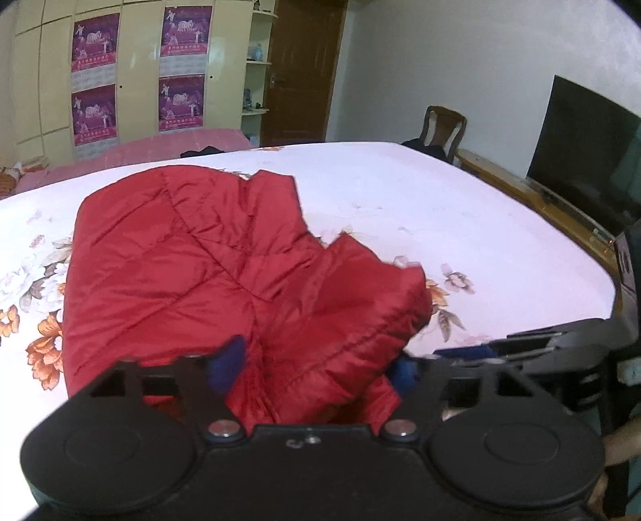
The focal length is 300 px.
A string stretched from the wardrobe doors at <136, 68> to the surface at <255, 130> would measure 1.41 meters.
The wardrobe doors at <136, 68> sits 1.55 meters from the camera.
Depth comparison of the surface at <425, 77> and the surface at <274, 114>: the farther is the surface at <274, 114>.
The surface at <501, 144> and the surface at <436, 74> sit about 0.82 meters from each other.
